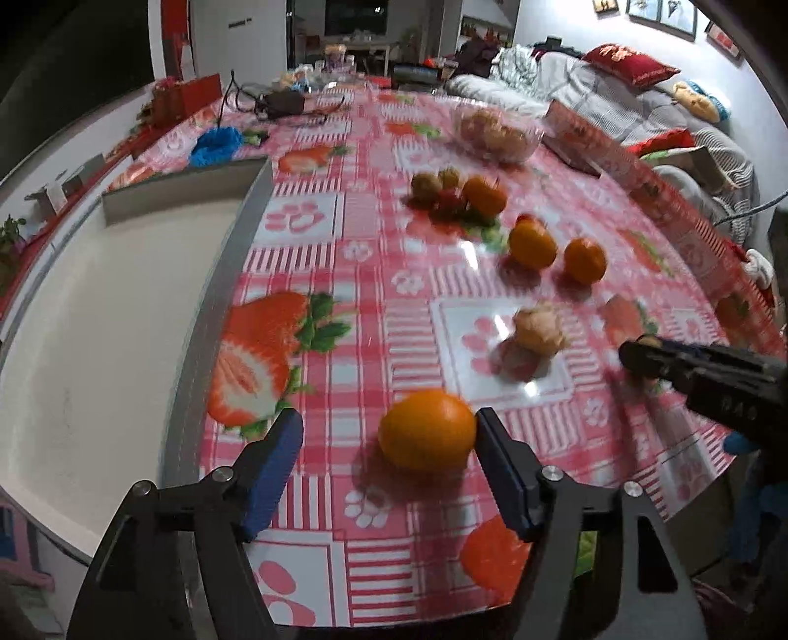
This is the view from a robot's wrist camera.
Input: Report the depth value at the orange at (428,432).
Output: Roughly 10.0 cm.
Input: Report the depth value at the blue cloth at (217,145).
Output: Roughly 28.9 cm.
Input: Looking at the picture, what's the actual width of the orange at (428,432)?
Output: It measures about 3.6 cm.
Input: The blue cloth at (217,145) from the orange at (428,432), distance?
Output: approx 41.1 cm
